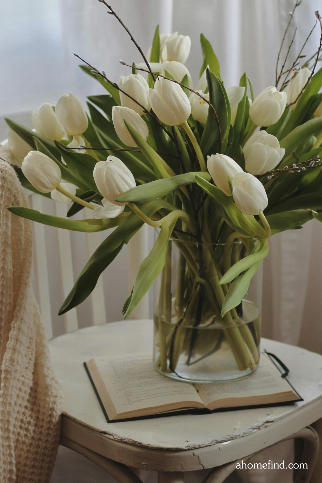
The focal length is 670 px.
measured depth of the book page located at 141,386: 89 centimetres
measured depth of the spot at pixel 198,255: 84 centimetres
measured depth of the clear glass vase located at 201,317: 85 centimetres
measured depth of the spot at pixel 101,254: 75 centimetres
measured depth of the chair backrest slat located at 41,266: 107 centimetres
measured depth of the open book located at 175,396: 86 centimetres
